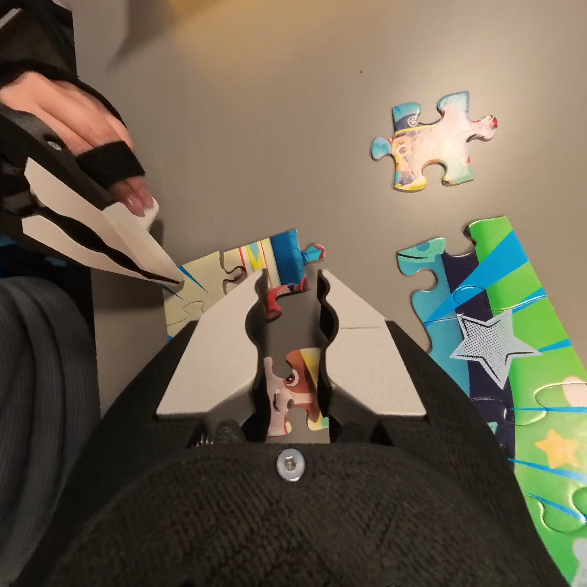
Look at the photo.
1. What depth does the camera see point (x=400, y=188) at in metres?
0.155m
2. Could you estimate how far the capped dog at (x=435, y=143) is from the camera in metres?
0.153m
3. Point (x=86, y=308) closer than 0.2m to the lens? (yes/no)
no
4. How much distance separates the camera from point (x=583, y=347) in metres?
0.117m
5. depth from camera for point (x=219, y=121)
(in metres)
0.211m
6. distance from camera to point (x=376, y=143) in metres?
0.164m
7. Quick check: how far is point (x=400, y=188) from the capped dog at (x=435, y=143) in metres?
0.034m
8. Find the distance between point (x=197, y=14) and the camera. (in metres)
0.242m
